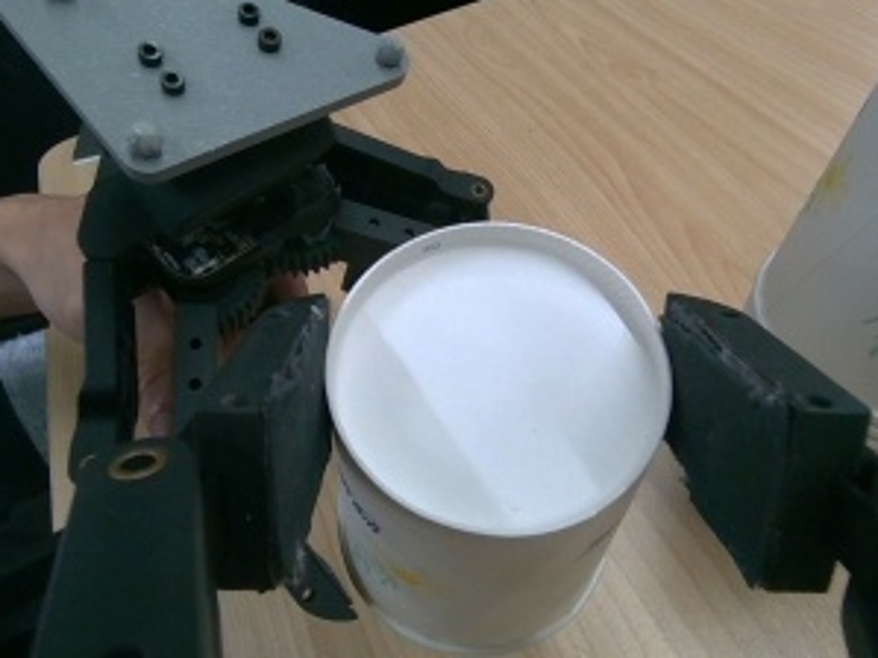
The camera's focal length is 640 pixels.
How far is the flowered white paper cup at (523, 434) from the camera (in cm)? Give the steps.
Physical size ≈ 4.7 cm
Edges: (339, 447), (665, 425)
Size in the image = √((665 − 339)² + (447 − 425)²) = 327 px
Depth = focal length × physical size / size in the image = 640 × 4.7 / 327 = 9.2 cm
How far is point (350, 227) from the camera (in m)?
0.180
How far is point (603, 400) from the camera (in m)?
0.095
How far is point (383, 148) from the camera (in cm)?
18.9
